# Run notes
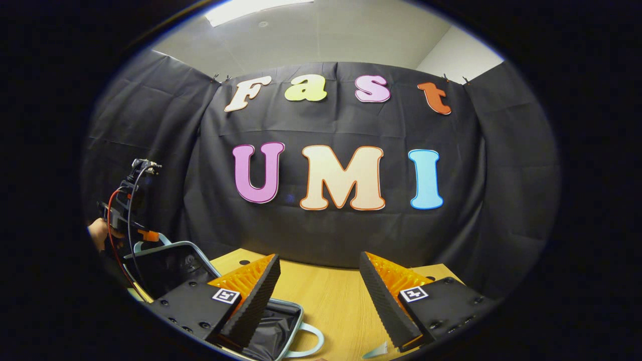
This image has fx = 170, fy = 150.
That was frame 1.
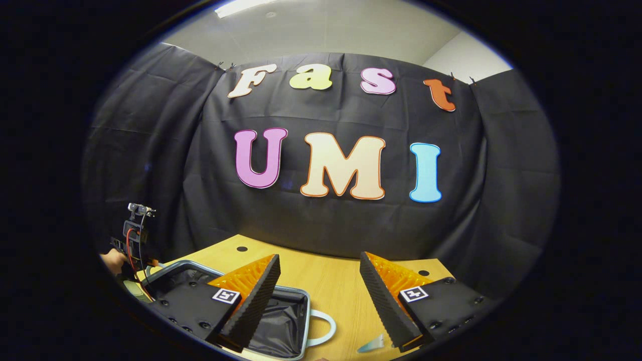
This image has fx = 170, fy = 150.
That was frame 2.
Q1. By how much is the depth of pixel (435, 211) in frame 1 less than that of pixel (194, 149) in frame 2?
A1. 15.3 centimeters

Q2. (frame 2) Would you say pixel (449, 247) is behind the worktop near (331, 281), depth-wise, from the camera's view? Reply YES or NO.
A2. YES

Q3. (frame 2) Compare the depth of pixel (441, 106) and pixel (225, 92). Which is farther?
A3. pixel (225, 92)

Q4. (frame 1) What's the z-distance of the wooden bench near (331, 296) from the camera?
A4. about 46.5 centimeters

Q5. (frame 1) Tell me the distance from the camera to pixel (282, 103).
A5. about 77.2 centimeters

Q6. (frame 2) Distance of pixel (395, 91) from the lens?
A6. about 67.5 centimeters

